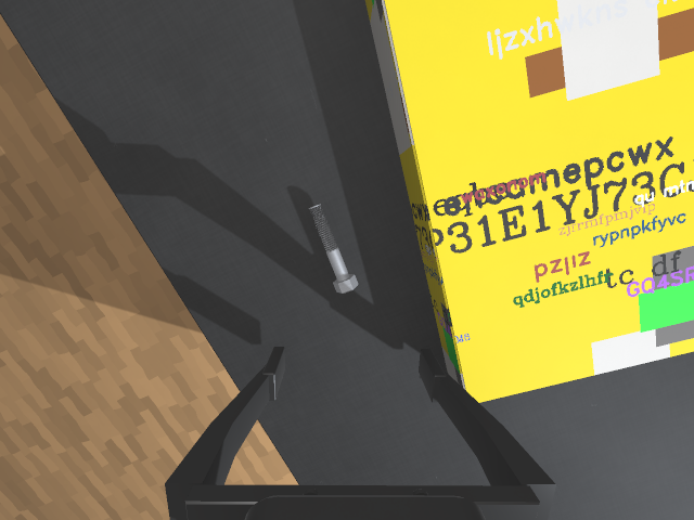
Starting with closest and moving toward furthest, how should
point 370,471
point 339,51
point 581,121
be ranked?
1. point 581,121
2. point 339,51
3. point 370,471

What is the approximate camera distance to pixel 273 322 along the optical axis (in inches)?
7.37

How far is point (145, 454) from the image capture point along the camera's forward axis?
3.745 feet

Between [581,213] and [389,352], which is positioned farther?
[389,352]

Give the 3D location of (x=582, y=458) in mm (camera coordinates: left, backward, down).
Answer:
(-175, -212, 148)

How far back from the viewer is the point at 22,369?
41.67 inches

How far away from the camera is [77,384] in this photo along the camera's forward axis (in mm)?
1073

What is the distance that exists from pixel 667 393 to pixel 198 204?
1.117ft

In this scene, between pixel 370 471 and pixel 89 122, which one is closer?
pixel 89 122

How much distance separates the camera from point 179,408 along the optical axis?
3.607ft

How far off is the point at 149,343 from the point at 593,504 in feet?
4.04

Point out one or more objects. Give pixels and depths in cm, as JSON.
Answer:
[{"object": "bolt", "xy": [333, 254], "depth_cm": 16.8}, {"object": "book", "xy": [547, 180], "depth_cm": 13.8}]

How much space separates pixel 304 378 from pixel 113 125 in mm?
191

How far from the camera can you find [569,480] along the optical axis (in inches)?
8.52

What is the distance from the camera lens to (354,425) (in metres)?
0.20

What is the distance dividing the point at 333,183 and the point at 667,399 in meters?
0.28

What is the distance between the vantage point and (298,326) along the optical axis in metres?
0.19

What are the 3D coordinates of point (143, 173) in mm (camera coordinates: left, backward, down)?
(119, -167, -50)
